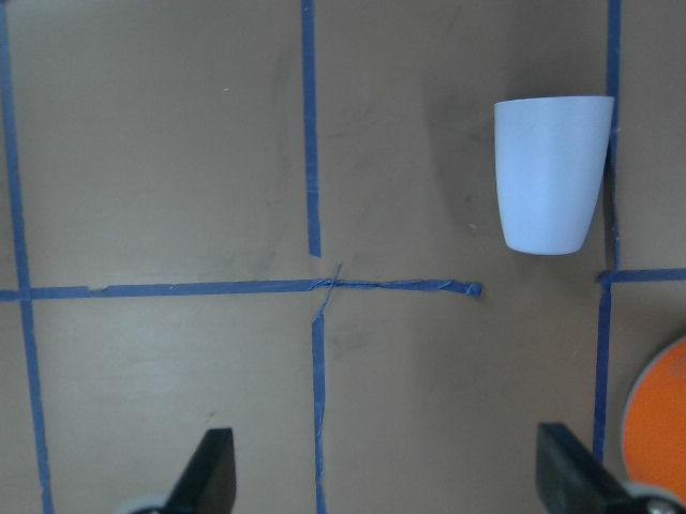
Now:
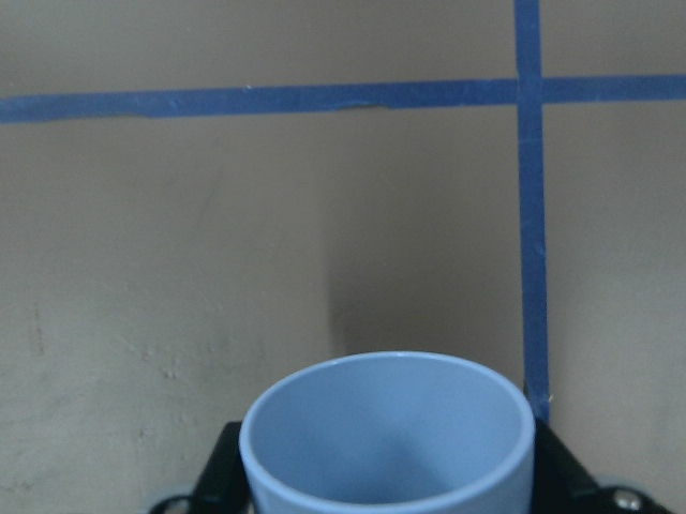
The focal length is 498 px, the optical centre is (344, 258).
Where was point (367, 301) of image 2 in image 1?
[525, 77]
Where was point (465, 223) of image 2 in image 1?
[577, 37]
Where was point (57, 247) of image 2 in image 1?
[376, 47]
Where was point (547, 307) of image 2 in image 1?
[617, 83]
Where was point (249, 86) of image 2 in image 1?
out of view
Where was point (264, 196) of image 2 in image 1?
[477, 22]
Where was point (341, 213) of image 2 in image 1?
[515, 31]
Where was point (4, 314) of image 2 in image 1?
[349, 80]
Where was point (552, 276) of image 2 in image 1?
[621, 67]
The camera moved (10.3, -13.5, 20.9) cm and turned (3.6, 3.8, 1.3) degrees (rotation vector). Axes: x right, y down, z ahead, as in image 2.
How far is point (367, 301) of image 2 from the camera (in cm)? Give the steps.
In image 1: (525, 77)
Lens distortion: small
Without the rotation = (525, 77) rotated by (-3.6, -3.8, -1.3) degrees = (482, 112)
Shift in y = 112 - 301 = -189 px
Pixels from centre = 112 - 258 = -146 px
Depth = (focal length · move down - pixels from centre · move ahead) / shift = (498 · (-13.5) - (-146) · 20.9) / (-189) = (-6723 - (-3051.4)) / (-189) = -3671.6 / (-189) = 19.4 cm
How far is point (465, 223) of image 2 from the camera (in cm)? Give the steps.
In image 1: (577, 37)
Lens distortion: small
Without the rotation = (577, 37) rotated by (-3.6, -3.8, -1.3) degrees = (528, 74)
Shift in y = 74 - 223 = -149 px
Pixels from centre = 74 - 258 = -184 px
Depth = (focal length · move down - pixels from centre · move ahead) / shift = (498 · (-13.5) - (-184) · 20.9) / (-149) = (-6723 - (-3845.6)) / (-149) = -2877.4 / (-149) = 19.3 cm
